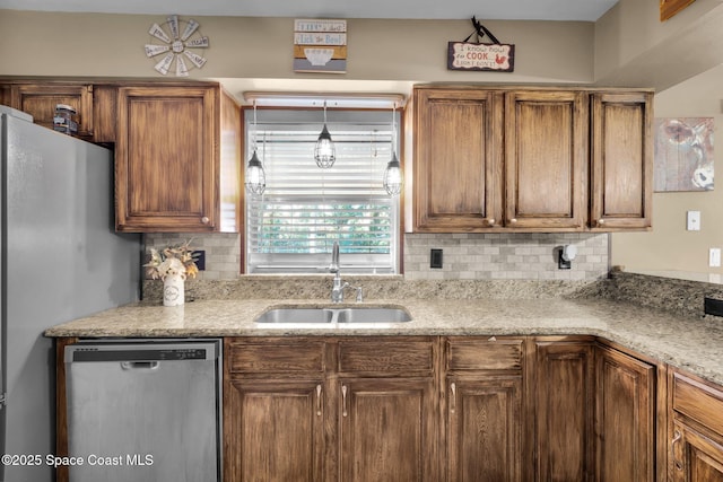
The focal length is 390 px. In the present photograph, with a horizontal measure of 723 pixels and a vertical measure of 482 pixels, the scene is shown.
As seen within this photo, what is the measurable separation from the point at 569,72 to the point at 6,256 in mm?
2781

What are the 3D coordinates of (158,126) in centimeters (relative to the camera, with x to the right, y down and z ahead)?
(-109, -61, 212)

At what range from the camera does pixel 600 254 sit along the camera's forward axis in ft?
8.29

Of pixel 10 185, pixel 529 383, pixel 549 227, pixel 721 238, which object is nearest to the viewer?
pixel 10 185

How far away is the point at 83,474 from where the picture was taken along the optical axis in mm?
1715

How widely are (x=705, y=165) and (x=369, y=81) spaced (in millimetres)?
2355

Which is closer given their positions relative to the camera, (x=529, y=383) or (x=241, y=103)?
(x=529, y=383)

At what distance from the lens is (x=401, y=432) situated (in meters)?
1.79

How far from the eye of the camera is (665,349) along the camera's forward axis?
1425 millimetres

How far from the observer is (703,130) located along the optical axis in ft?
8.66

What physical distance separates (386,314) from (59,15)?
2.42 meters

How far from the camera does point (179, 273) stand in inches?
88.8

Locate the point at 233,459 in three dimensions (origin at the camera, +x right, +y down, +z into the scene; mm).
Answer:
(-575, 982, 1764)

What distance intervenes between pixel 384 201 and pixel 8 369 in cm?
204

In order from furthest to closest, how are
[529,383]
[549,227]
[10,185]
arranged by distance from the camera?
[549,227], [529,383], [10,185]

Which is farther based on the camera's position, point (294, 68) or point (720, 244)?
point (720, 244)

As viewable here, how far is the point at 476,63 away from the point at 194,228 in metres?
1.78

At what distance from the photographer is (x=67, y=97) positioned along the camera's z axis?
2117mm

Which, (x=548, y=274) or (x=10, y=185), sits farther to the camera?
(x=548, y=274)

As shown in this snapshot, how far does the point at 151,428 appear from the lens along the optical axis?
172 cm

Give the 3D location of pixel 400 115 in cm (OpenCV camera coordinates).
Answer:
(26, -83, 261)

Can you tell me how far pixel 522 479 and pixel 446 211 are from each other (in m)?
1.33

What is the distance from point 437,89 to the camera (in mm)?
2154
